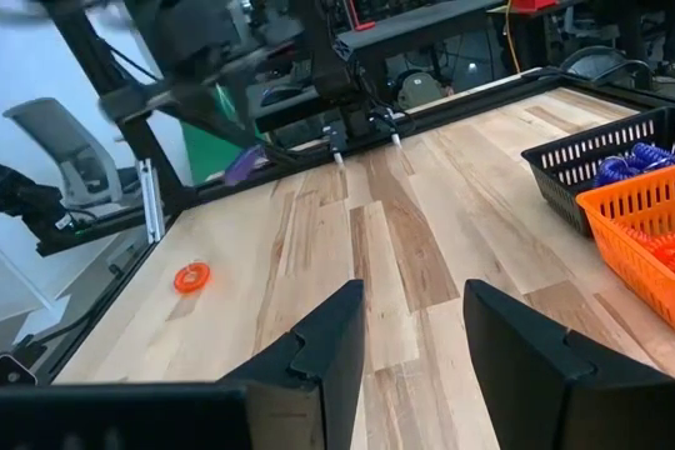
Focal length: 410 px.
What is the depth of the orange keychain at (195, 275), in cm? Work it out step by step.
Real size ≈ 4.4 cm
Edge pixels: (175, 285), (209, 269)
Size in the image = √((209 − 175)² + (285 − 269)²) = 38 px
Depth = focal length × real size ÷ size in the image = 410 × 4.4 ÷ 38 = 47.5 cm
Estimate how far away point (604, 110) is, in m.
0.57
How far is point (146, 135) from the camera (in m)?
0.68
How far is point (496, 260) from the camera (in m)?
0.36
